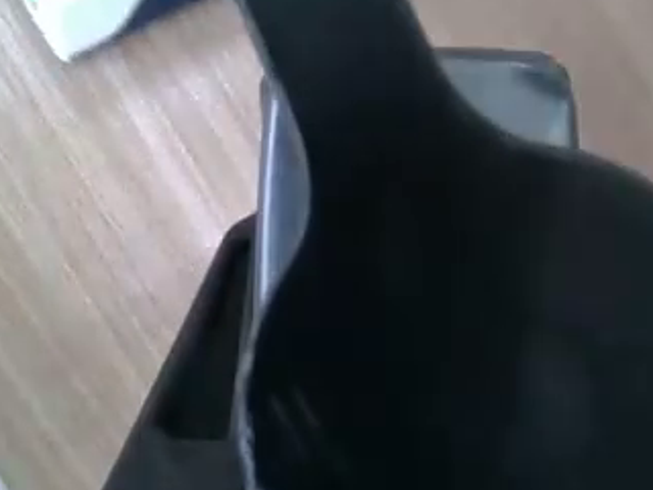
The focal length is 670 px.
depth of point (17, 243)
Around 242 millimetres.
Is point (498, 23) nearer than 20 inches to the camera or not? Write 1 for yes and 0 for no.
1
